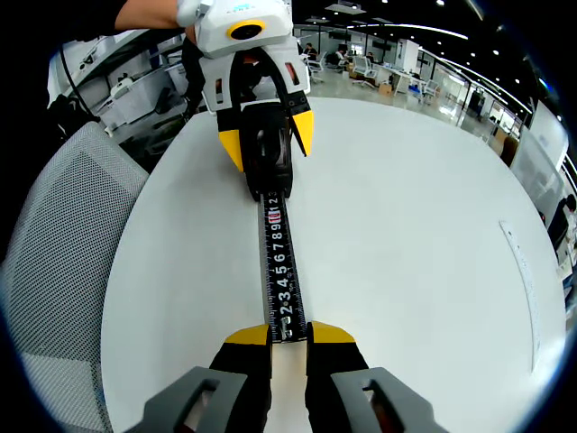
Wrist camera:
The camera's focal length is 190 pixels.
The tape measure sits 10.8 cm from the camera.
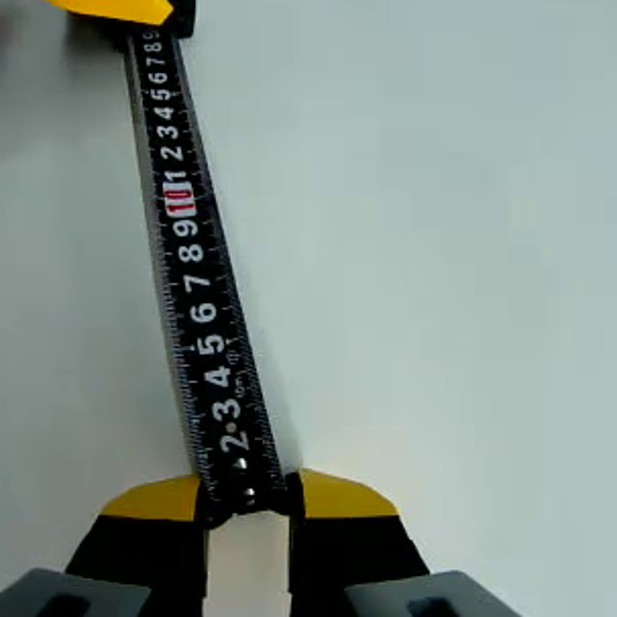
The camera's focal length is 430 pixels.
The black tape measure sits 10.7 cm from the camera.
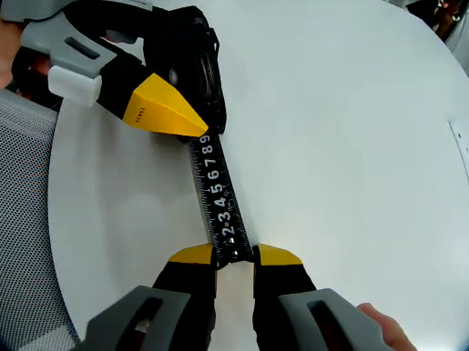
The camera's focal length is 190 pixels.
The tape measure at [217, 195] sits 11.4 cm from the camera.
